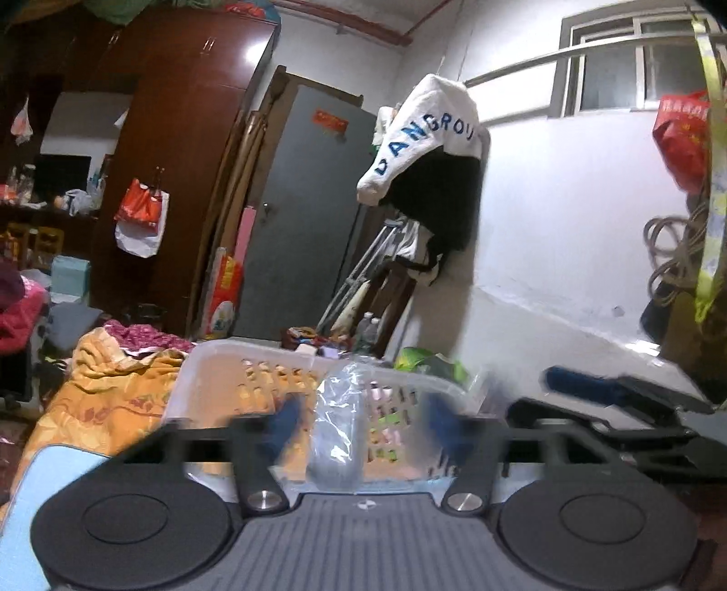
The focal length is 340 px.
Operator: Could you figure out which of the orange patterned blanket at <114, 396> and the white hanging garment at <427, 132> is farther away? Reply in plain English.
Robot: Of the two, the orange patterned blanket at <114, 396> and the white hanging garment at <427, 132>, the farther is the white hanging garment.
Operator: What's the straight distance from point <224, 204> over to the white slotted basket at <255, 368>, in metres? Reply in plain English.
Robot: The Euclidean distance from point <224, 204> to the white slotted basket at <255, 368> measures 2.29 metres.
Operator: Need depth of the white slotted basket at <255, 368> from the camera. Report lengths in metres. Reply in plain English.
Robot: In this image, the depth of the white slotted basket at <255, 368> is roughly 0.30 metres.
